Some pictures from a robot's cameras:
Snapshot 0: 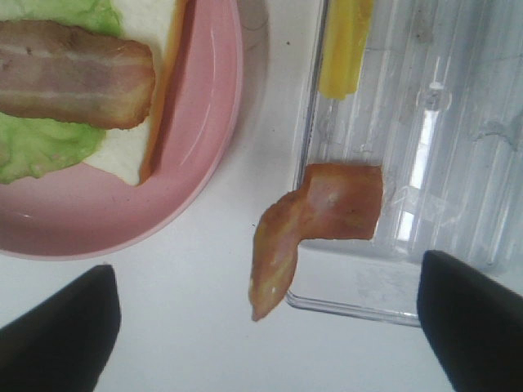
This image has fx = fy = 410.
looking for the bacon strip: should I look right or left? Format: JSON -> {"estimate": "left"}
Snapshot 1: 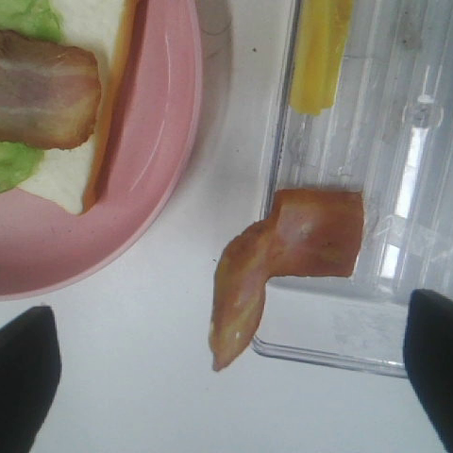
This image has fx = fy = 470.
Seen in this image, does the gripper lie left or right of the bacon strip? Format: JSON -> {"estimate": "right"}
